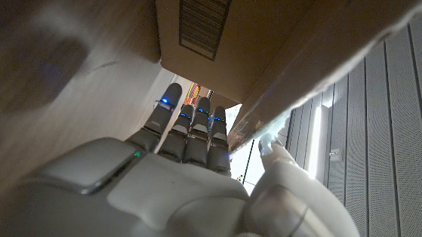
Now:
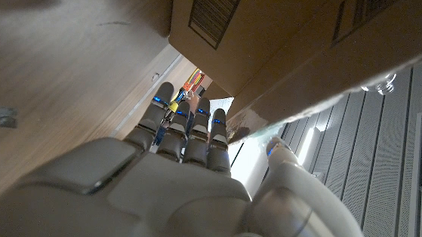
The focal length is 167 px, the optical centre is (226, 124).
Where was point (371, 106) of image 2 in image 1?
[374, 70]
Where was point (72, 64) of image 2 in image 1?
[67, 124]
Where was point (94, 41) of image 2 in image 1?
[86, 92]
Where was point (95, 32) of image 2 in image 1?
[84, 81]
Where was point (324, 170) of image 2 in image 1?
[342, 145]
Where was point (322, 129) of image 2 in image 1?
[330, 104]
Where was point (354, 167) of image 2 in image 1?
[372, 136]
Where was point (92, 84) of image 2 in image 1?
[94, 136]
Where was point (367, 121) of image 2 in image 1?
[374, 84]
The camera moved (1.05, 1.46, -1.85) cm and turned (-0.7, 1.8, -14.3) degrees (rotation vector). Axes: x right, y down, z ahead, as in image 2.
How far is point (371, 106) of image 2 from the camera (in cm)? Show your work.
Match in image 1: (374, 70)
Lens distortion: small
Corrected for the turn = (374, 70) rotated by (0.7, -1.8, 14.3) degrees = (374, 106)
Shift in x = 374 - 371 = 3 px, too small to triangulate
Depth by eye ≈ 181.3 cm
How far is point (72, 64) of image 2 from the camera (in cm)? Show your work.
Match in image 1: (67, 124)
Lens distortion: small, but non-square pixels can throw off triangulation
Depth by eye ≈ 13.3 cm
